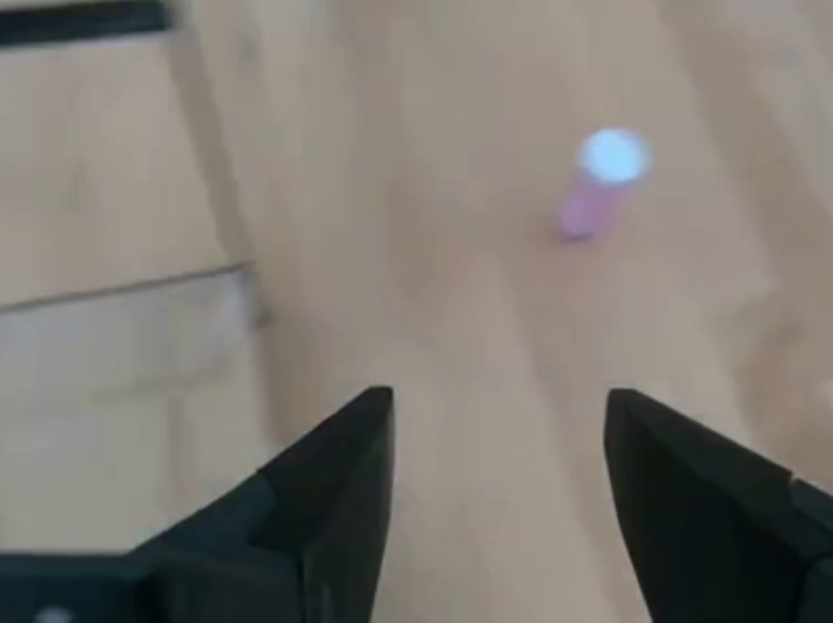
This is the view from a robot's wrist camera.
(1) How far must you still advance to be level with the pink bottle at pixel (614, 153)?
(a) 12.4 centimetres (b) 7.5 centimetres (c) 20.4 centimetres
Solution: c
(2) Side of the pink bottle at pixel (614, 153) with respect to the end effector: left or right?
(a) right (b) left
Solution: a
